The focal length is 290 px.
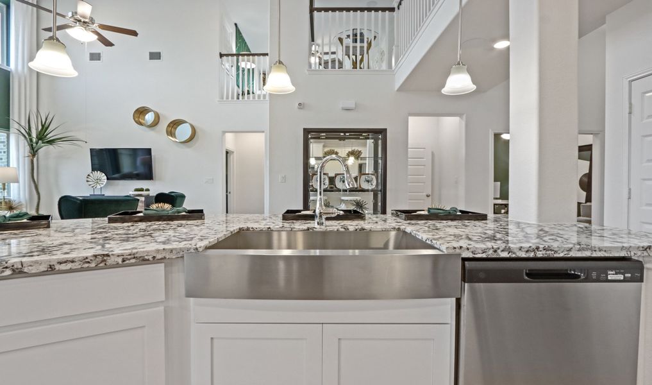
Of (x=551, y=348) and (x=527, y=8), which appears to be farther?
(x=527, y=8)

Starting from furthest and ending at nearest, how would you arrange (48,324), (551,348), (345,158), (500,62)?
(345,158) > (500,62) > (551,348) > (48,324)

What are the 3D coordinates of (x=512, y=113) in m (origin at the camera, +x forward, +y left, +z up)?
(1.70, -1.11, 0.47)

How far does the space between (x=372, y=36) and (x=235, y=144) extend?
460 centimetres

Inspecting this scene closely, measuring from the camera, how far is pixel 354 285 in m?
0.95

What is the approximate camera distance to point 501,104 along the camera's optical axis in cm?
419

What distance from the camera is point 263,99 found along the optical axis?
558 cm

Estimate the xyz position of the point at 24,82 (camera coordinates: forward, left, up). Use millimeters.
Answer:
(5336, 5604, 2045)

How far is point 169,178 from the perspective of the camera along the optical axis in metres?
5.64

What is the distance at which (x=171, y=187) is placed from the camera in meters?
5.64

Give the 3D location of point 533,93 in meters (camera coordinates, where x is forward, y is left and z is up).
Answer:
(1.53, -1.11, 0.53)

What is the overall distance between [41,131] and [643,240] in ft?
24.6

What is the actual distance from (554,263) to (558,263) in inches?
0.6

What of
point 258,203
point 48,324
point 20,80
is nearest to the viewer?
point 48,324

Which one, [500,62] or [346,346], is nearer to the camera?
[346,346]

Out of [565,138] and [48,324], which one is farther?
[565,138]

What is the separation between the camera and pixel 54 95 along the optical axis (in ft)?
18.4

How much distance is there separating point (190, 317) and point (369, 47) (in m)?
4.30

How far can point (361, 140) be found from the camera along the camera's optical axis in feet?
13.8

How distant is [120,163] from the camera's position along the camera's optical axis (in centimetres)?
555

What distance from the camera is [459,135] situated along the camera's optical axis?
4328 mm

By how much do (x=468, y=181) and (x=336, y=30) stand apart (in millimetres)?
2924

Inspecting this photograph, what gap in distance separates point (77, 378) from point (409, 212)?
1686 mm
